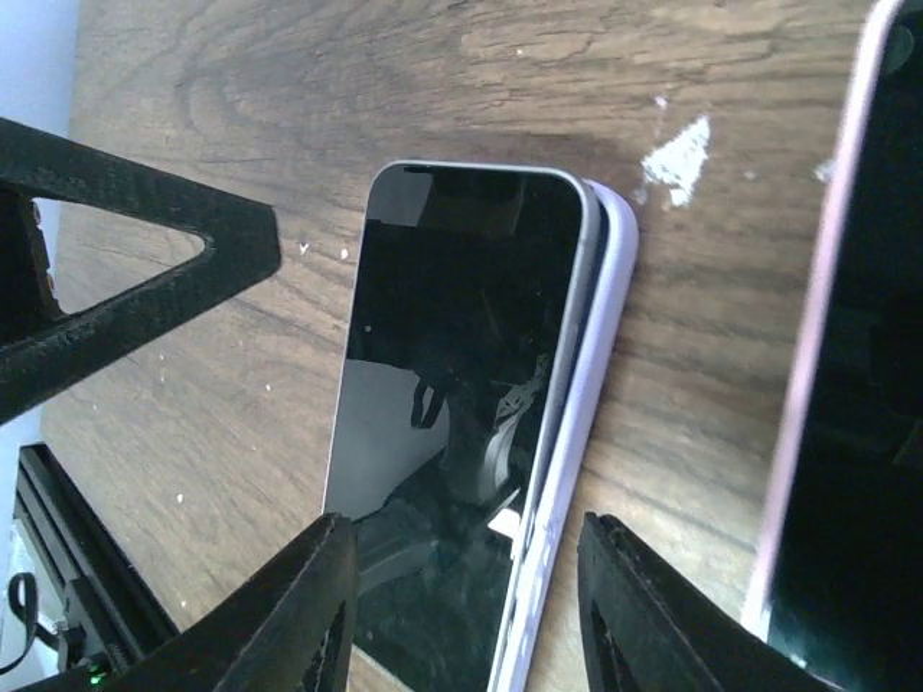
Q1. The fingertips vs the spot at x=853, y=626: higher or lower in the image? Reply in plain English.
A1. The fingertips are higher in the image.

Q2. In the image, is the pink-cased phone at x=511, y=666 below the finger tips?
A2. Yes.

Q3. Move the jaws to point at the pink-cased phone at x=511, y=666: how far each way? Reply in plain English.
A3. The planar move that aligns the end effector with the pink-cased phone at x=511, y=666 is 0.011 m to the right and 0.062 m down.

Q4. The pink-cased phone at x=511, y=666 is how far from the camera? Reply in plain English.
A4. The distance between the lens and the pink-cased phone at x=511, y=666 is 0.141 m.

